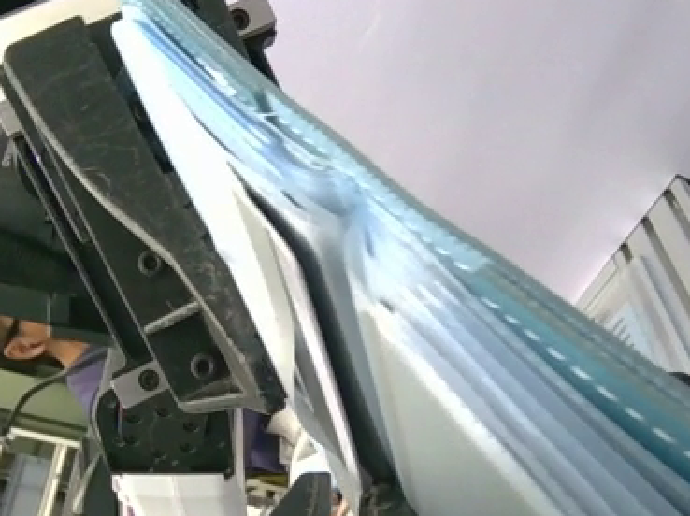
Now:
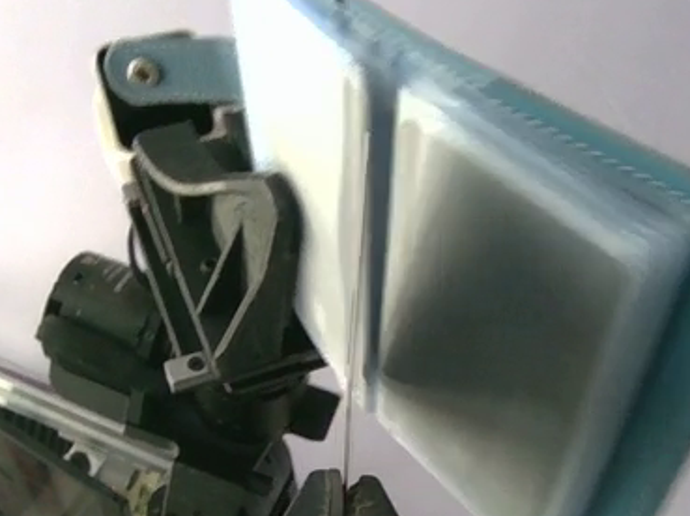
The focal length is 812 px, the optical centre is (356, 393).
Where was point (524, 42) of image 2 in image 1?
out of view
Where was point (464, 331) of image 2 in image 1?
moved
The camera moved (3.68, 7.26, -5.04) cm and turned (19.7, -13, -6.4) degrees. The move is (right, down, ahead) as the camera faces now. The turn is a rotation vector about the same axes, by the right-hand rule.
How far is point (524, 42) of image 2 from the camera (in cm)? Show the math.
Same point in image 1: out of view, so can't triangulate
Depth by eye ≈ 57.8 cm
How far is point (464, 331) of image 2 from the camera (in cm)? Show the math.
Same point in image 1: it moved, so can't triangulate
Depth by eye ≈ 15.6 cm
